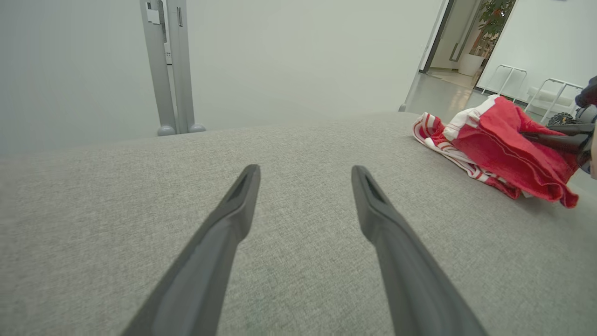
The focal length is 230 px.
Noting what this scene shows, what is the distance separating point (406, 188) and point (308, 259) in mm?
146

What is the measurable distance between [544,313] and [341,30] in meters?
0.74

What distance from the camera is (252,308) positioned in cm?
12.3

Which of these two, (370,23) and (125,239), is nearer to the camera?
(125,239)

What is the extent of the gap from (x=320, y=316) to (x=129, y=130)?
0.59 metres

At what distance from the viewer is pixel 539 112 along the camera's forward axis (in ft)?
8.16

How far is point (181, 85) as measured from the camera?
0.53m

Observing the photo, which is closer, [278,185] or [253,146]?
[278,185]

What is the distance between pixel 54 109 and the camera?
0.43 m

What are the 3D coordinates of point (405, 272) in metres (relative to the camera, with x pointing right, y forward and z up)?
(0.029, 0.061, -0.031)

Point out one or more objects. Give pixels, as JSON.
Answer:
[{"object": "striped band", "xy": [438, 139]}]

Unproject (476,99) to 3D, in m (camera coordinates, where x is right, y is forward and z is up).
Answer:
(2.250, 2.807, 0.770)

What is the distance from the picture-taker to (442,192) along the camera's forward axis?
0.25m

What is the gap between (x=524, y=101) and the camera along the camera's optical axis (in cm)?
259.3

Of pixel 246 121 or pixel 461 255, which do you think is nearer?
pixel 461 255

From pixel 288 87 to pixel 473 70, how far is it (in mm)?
4448

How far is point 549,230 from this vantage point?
9.09 inches

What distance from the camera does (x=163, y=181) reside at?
0.20m
